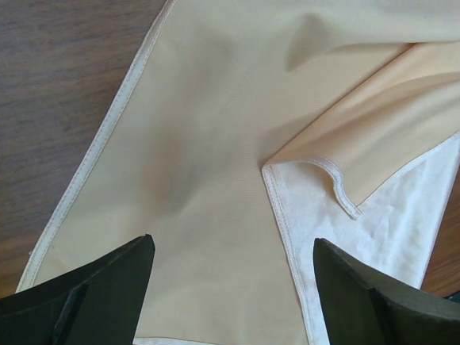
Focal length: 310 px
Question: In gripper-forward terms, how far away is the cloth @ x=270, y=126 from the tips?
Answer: about 10.1 cm

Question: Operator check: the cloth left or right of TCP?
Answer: right

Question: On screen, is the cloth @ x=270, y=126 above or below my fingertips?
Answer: above

